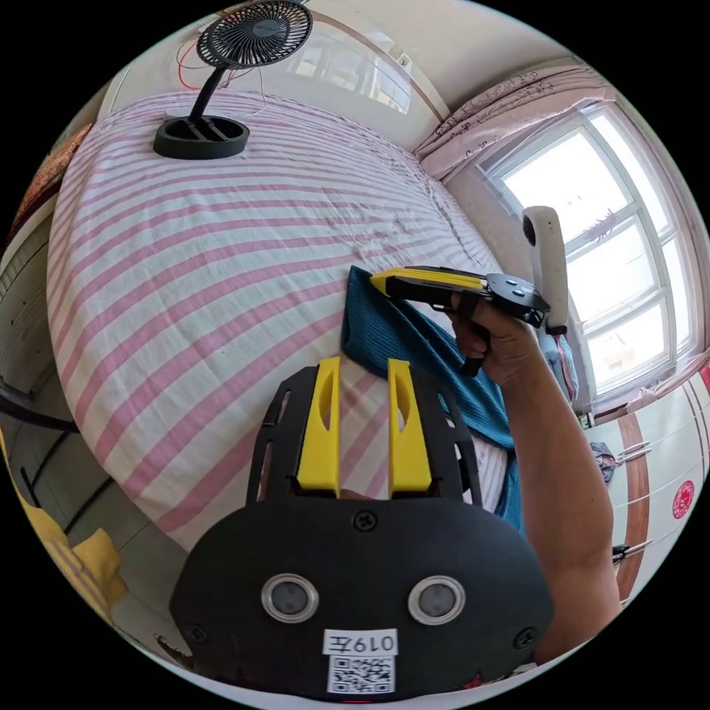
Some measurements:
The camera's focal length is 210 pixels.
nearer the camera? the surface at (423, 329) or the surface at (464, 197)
the surface at (423, 329)
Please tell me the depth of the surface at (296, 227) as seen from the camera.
around 28.6 centimetres
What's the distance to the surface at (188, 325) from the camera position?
around 15.1 centimetres
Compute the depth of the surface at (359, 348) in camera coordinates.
around 25.7 centimetres
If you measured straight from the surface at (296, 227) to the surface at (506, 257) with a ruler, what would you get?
around 243.0 centimetres
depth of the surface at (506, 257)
around 175.2 centimetres
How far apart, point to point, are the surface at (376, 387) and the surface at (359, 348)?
around 5.5 centimetres
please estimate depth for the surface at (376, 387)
around 27.0 centimetres
